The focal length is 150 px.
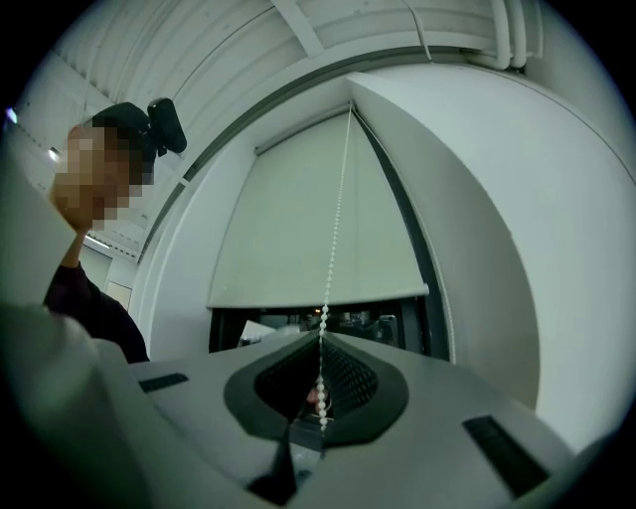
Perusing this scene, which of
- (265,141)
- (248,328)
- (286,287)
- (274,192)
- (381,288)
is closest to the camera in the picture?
(248,328)

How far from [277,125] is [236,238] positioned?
2.736ft

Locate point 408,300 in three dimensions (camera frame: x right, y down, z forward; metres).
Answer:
(0.205, 0.107, 0.305)

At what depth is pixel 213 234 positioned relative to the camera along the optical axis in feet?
2.20

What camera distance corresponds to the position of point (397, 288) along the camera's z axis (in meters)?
0.31

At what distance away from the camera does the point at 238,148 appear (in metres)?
0.84

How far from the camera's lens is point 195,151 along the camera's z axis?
105.3 centimetres

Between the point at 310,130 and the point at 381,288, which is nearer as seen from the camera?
the point at 381,288

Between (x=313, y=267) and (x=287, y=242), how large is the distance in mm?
147

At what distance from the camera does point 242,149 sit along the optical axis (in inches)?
34.80

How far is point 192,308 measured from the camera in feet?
1.70

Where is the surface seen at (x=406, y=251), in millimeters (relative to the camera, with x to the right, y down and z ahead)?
(211, -7, 332)

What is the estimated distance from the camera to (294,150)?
75.0cm

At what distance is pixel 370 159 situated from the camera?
0.48 metres

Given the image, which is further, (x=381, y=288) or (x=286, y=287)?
(x=286, y=287)

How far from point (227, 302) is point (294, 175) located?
63.5 centimetres

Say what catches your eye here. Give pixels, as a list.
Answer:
- beads (322, 327)
